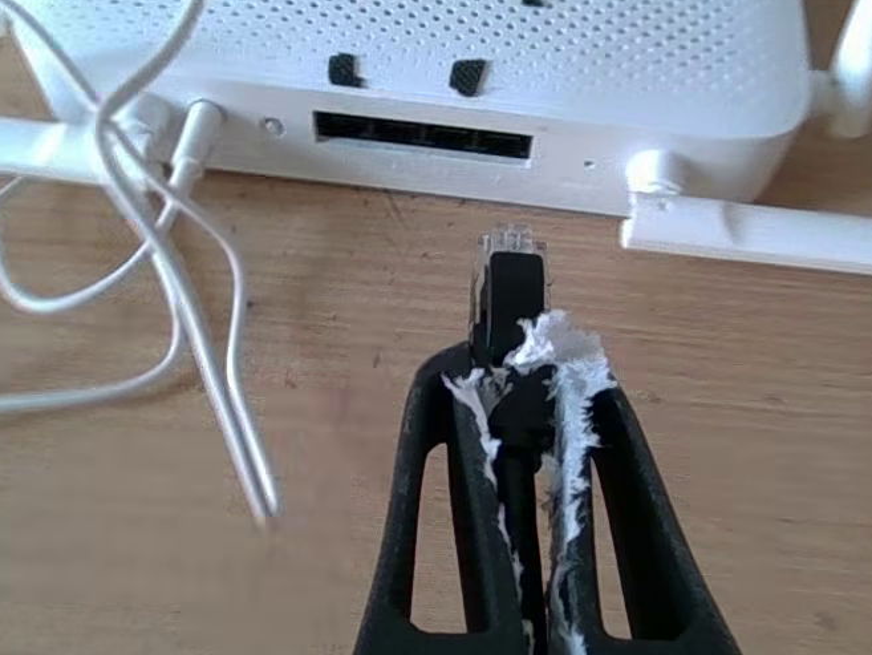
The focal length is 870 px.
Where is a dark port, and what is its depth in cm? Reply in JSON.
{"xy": [337, 125], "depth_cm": 21.9}
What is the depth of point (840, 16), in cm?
27.8
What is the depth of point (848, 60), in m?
0.225
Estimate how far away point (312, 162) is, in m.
0.228
